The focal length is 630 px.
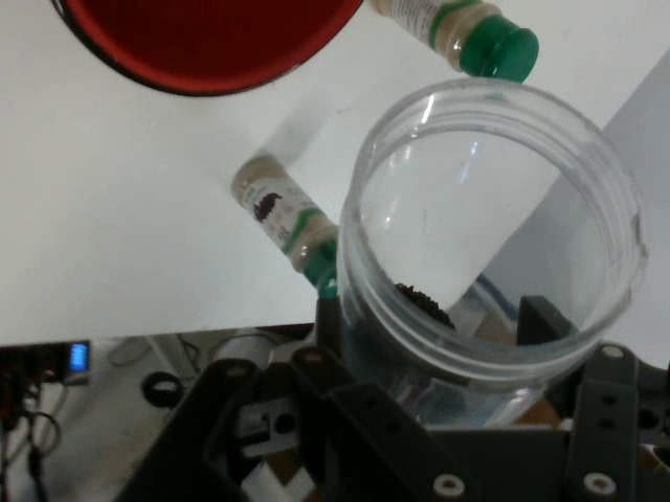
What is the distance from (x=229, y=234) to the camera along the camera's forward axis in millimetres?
446

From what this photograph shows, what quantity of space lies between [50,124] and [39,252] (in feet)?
0.270

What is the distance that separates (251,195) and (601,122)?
52.6 centimetres

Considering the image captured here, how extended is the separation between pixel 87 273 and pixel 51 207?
61 mm

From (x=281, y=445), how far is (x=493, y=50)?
24.9 centimetres

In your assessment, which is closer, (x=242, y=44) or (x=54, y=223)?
(x=242, y=44)

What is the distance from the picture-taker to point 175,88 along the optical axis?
256 mm

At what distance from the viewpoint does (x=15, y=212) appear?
1.063ft

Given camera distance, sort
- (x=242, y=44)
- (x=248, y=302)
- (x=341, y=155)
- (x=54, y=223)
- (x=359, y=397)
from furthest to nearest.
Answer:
(x=248, y=302) → (x=341, y=155) → (x=54, y=223) → (x=242, y=44) → (x=359, y=397)

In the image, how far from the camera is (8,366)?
683mm

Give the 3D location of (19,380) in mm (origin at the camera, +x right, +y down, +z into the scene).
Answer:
(-344, 141, 695)

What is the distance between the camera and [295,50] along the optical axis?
11.32 inches

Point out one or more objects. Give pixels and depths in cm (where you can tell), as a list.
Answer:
- jar (493, 241)
- bowl (208, 42): 27.7 cm

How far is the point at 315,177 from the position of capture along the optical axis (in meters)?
0.464

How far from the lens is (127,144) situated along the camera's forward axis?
33.9 centimetres

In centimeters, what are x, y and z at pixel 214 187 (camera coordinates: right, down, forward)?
(-7.8, -4.0, 40.4)

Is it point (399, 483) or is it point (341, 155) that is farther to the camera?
point (341, 155)

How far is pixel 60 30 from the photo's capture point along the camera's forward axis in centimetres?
27.6
